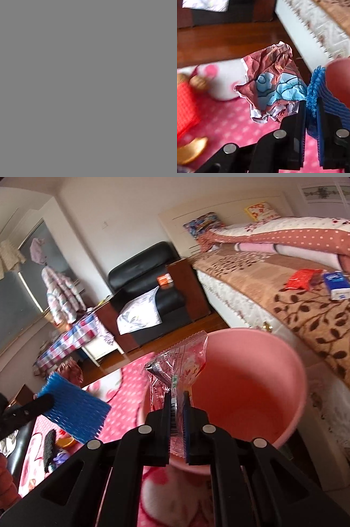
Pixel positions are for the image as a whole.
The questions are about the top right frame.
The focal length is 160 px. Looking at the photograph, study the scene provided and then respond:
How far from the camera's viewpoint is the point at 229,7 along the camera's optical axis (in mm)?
1204

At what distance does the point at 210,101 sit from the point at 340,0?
2.467 feet

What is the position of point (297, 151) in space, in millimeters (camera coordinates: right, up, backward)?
(14, -31, -73)

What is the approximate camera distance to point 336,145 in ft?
0.229

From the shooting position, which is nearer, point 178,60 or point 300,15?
point 300,15

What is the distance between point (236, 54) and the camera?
1124mm

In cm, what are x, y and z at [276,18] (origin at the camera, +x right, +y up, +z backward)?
(10.6, 62.6, -141.5)

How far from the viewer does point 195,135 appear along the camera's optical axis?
0.240 metres

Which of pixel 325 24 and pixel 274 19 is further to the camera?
pixel 274 19

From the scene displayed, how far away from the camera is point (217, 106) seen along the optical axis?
277 mm

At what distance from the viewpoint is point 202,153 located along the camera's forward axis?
0.726ft

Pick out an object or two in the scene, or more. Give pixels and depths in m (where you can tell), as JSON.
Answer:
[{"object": "small brown toy", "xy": [198, 82], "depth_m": 0.271}, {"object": "crumpled printed wrapper", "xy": [273, 86], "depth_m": 0.141}, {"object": "red foam net", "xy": [181, 109]}, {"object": "blue foam net sleeve", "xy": [328, 102]}]

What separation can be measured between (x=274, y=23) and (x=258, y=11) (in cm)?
19.8

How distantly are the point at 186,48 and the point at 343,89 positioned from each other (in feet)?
3.812

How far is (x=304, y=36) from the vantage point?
2.956 ft

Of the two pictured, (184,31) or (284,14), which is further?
(184,31)

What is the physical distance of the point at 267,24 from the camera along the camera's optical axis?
4.516 ft

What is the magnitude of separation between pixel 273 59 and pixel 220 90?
0.177 m
